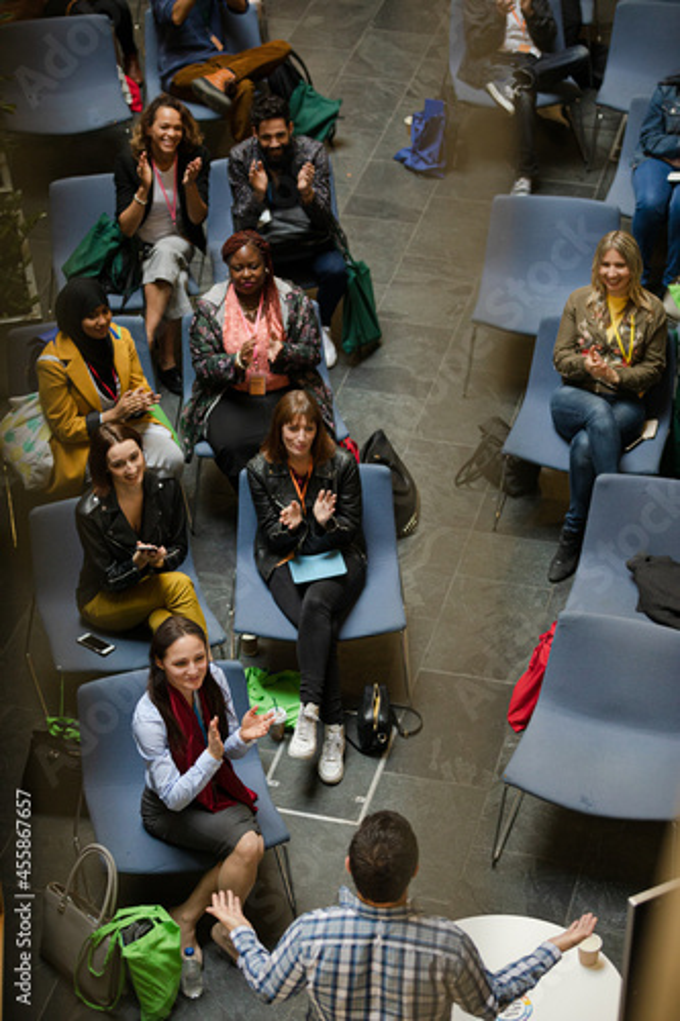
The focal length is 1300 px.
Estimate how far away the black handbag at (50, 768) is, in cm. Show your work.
Edge pixels: (46, 730), (46, 815)
Physical size ≈ 20.0 cm
Size in the image = 815 - 730 = 85 px
Distance from the camera = focal length * physical size / size in the image = 1300 * 20.0 / 85 = 305.9 cm
